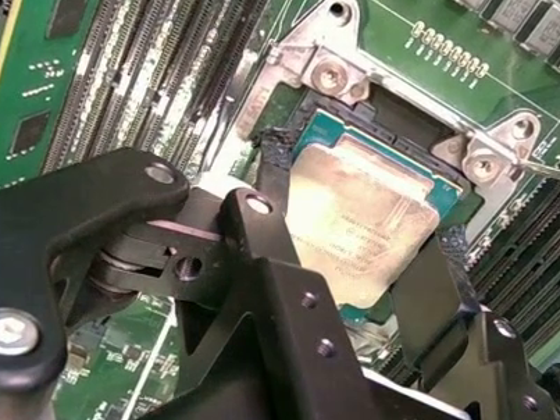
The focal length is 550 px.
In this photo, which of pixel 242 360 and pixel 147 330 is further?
pixel 147 330

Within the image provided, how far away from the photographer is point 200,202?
0.116 metres

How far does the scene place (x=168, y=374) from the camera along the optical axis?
19.1 centimetres

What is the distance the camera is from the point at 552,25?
125mm

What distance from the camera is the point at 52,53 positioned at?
0.123m

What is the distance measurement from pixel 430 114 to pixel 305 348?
0.084 meters

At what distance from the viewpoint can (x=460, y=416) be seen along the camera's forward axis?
0.088 meters

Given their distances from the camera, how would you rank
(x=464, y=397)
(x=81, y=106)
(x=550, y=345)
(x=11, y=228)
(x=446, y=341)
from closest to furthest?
(x=11, y=228)
(x=464, y=397)
(x=446, y=341)
(x=81, y=106)
(x=550, y=345)

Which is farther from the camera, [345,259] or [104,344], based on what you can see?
[104,344]

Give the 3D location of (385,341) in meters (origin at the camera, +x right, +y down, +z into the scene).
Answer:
(0.034, 0.042, 0.174)

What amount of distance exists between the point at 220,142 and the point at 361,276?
0.052 metres

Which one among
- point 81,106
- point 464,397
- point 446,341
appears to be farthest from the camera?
point 81,106

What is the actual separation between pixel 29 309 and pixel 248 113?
88mm

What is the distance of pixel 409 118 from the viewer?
0.142 m

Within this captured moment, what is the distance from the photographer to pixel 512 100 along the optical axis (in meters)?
0.139

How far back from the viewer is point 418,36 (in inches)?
5.24

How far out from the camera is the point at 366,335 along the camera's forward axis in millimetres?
172

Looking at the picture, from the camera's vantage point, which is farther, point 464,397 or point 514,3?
point 514,3

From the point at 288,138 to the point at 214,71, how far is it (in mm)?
24

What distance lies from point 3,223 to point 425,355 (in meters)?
0.093

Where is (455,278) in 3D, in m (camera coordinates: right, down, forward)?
(0.041, 0.016, 0.128)

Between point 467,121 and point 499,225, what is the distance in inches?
1.35

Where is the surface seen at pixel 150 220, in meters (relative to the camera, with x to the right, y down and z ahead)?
(-0.023, 0.002, 0.102)
